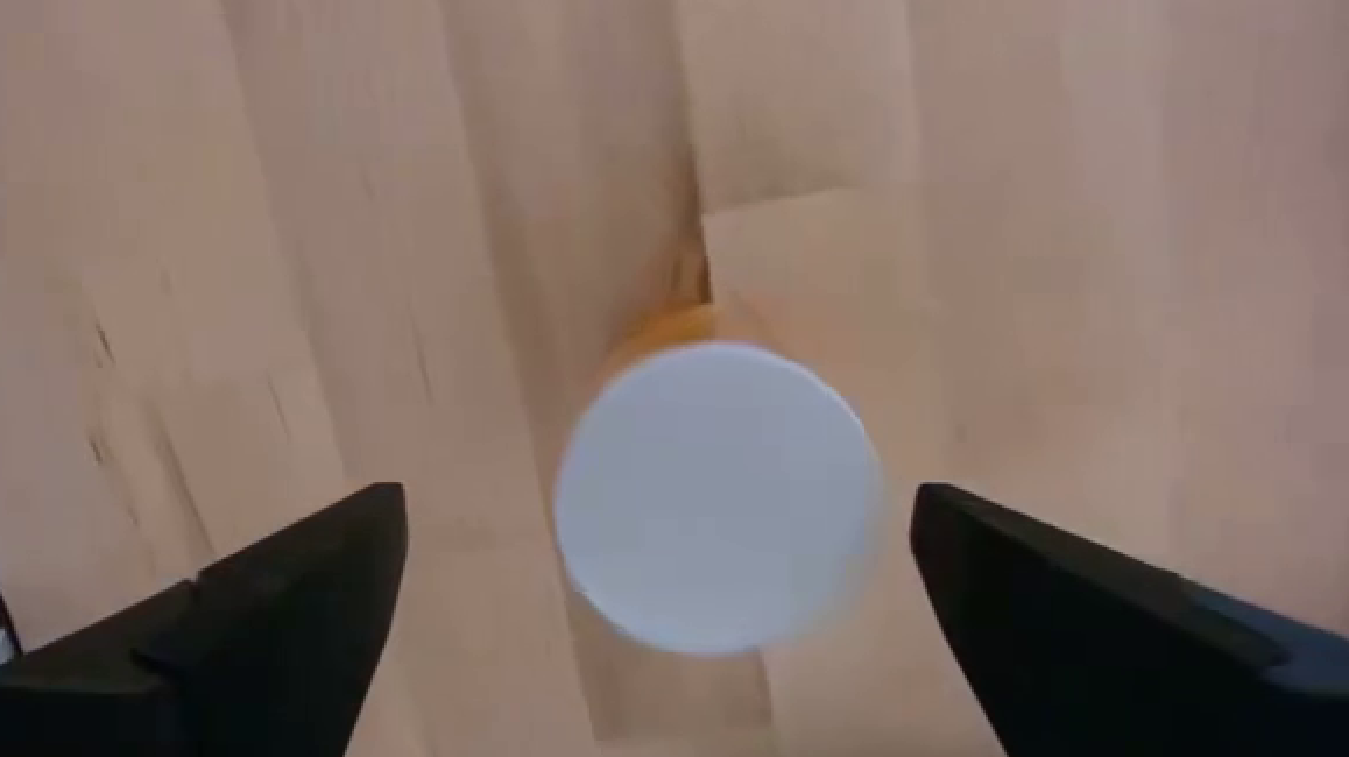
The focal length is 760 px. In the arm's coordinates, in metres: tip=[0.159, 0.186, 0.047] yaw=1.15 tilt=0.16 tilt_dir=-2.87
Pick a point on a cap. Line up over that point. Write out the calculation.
Cap: pixel (718, 494)
Where the gripper would land: (672, 511)
Error right in the image: about 0.005 m
Error up in the image: about 0.008 m
Image right, in the arm's axes = (cos(yaw), sin(yaw)) = (cos(1.15), sin(1.15)) = (0.408, 0.913)
Image up, in the arm's axes = (-sin(yaw), cos(yaw)) = (-0.913, 0.408)
Move = error right * image right + error up * image up = 0.005 * (0.408, 0.913) + 0.008 * (-0.913, 0.408) = (-0.005, 0.008) m
New position = tip + move = (0.159, 0.186) + (-0.005, 0.008) = (0.154, 0.194) m
Distance to move = sqrt((-0.005)^2 + 0.008^2) = 0.009 m
Already lined up (within 0.02 m)? 0.009 < 0.02, so yes
